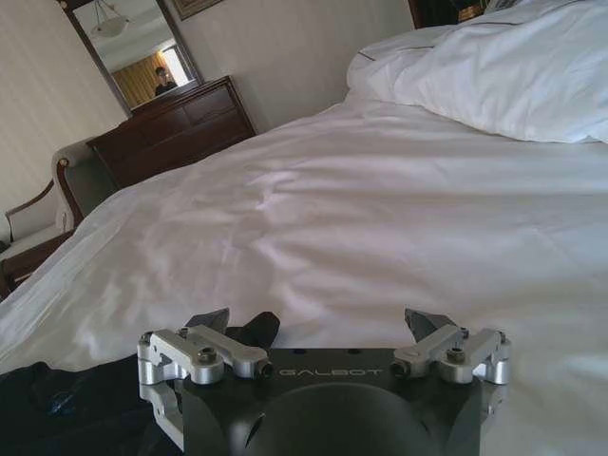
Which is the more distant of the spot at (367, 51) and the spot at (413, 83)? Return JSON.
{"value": "spot at (367, 51)"}

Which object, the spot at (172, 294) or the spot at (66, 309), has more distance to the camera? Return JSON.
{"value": "spot at (66, 309)"}

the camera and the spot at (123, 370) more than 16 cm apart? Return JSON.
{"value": true}

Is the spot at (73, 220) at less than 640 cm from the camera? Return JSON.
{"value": true}

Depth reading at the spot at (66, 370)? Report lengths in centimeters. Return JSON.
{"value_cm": 43.2}

